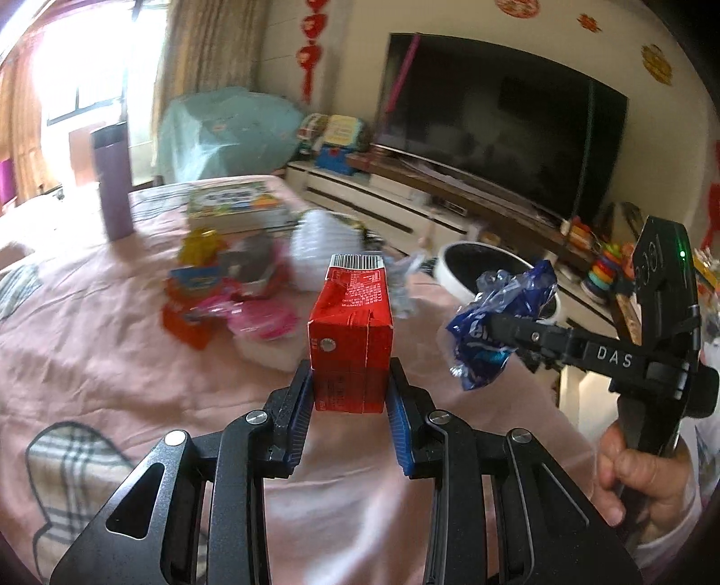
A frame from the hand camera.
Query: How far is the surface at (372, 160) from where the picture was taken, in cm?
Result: It's about 128.5 centimetres away.
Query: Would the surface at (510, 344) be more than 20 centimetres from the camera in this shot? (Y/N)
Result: N
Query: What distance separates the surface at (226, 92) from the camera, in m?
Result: 1.580 metres or so.
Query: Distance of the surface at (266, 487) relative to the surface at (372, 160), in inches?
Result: It's about 55.6 inches.
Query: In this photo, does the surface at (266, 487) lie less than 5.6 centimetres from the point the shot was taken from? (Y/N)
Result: N
